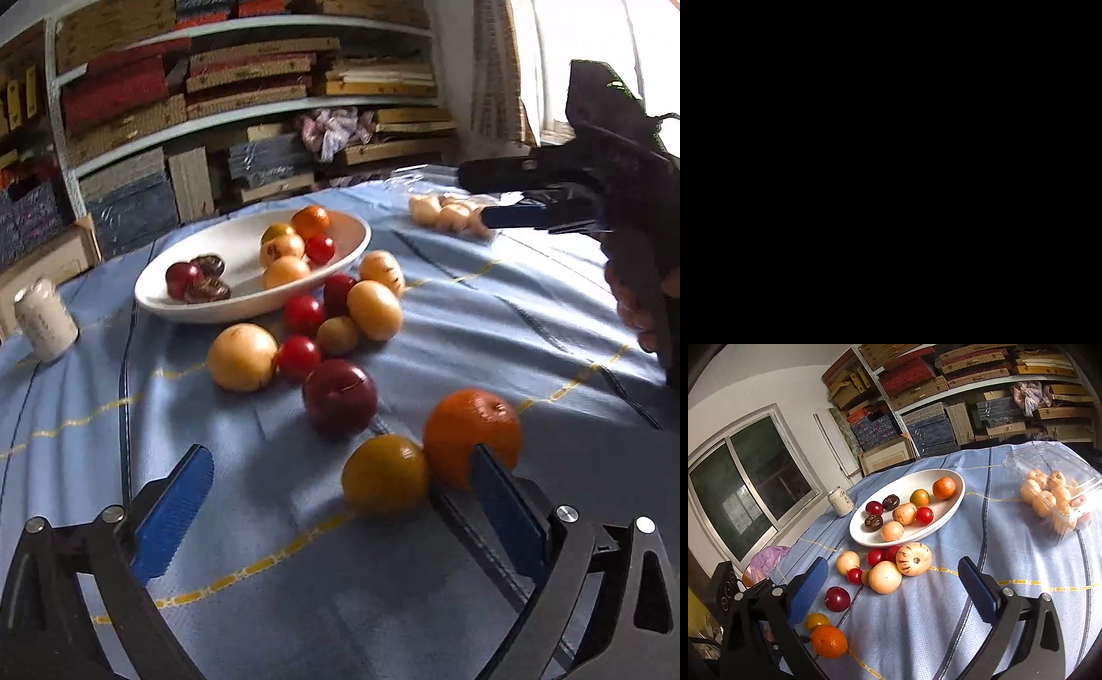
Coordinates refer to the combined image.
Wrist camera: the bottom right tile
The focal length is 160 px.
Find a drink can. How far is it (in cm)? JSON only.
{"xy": [840, 504], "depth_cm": 48.7}
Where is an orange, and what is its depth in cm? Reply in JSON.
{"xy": [829, 641], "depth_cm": 12.9}
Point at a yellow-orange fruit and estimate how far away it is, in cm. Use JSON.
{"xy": [817, 620], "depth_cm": 16.3}
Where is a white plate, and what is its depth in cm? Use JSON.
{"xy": [916, 480], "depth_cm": 41.2}
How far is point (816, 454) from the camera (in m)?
1.385
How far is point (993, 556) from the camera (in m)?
0.163
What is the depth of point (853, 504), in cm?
54.5
